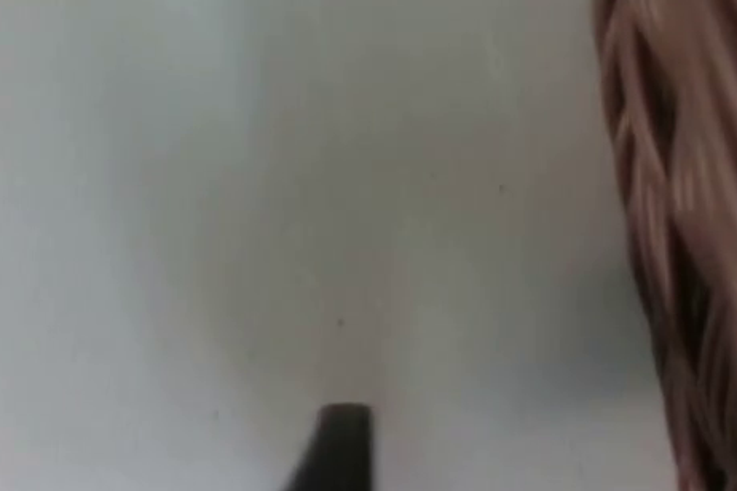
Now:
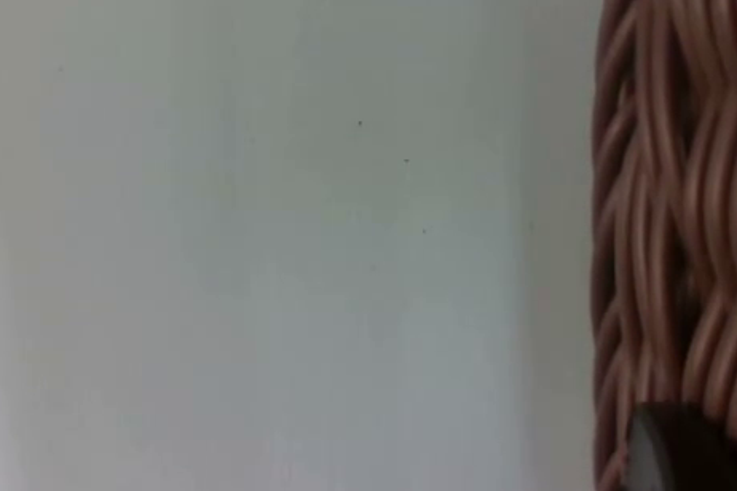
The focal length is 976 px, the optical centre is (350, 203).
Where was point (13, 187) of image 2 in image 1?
out of view
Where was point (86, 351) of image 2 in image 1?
out of view
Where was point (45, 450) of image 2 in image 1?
out of view
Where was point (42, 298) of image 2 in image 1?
out of view
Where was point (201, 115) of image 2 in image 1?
out of view
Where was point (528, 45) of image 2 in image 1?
out of view
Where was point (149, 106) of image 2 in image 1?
out of view
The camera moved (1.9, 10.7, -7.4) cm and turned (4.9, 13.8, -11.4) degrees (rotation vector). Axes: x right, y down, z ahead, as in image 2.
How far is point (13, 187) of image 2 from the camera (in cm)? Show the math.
Match in image 1: out of view, so can't triangulate
Depth by eye ≈ 19.9 cm
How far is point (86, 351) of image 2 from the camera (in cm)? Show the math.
Match in image 1: out of view, so can't triangulate
Depth by eye ≈ 20.9 cm
